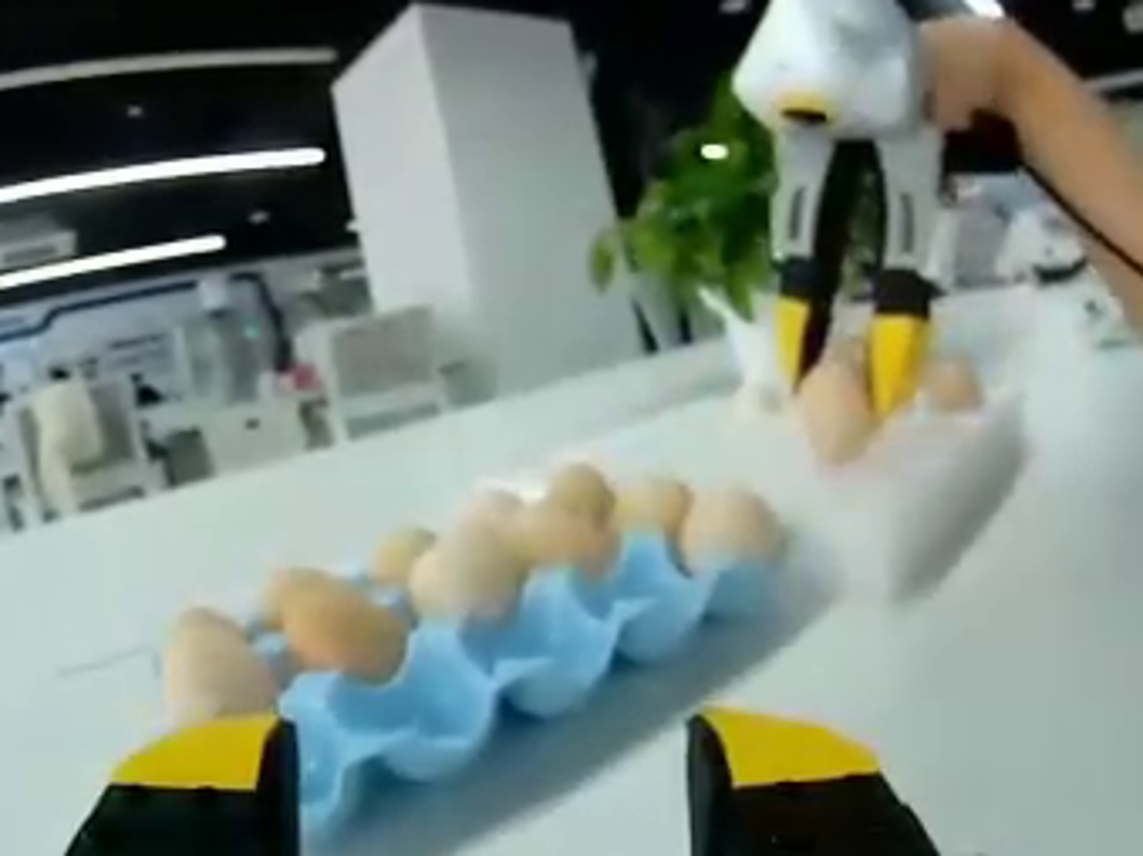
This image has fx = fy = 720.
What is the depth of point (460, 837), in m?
0.17
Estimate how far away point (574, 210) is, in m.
3.71
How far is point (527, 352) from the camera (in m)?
3.55
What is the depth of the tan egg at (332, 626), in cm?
24.8
